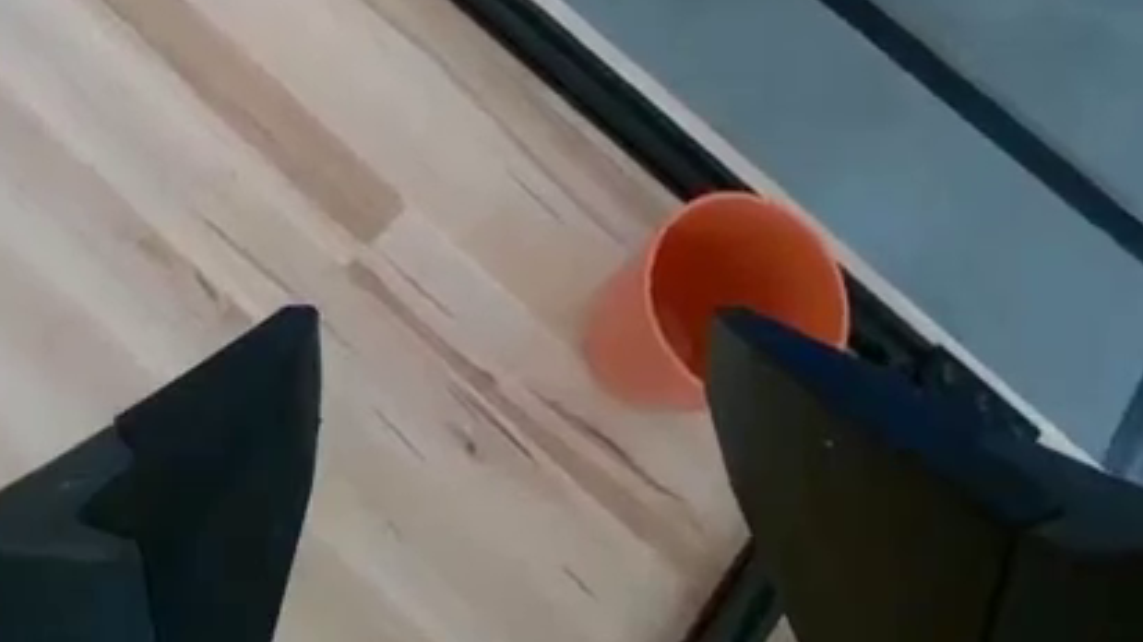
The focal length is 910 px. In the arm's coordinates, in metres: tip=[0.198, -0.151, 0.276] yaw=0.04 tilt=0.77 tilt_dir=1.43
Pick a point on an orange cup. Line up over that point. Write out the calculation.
Orange cup: at (737, 253)
Spot straight below the gripper: (344, 502)
Gap right in the image ≈ 0.146 m
Gap up in the image ≈ 0.091 m
Image right, in the arm's axes = (cos(yaw), sin(yaw)) = (cos(0.04), sin(0.04)) = (0.999, 0.040)
Image up, in the arm's axes = (-sin(yaw), cos(yaw)) = (-0.040, 0.999)
Move = gap right · image right + gap up · image up = 0.146 · (0.999, 0.040) + 0.091 · (-0.040, 0.999) = (0.142, 0.097) m
Goal = tip + move = (0.198, -0.151) + (0.142, 0.097) = (0.340, -0.054) m
Distance to move = √(0.142² + 0.097²) = 0.172 m
Lined up already (within 0.02 m)? 0.172 ≥ 0.02, so no
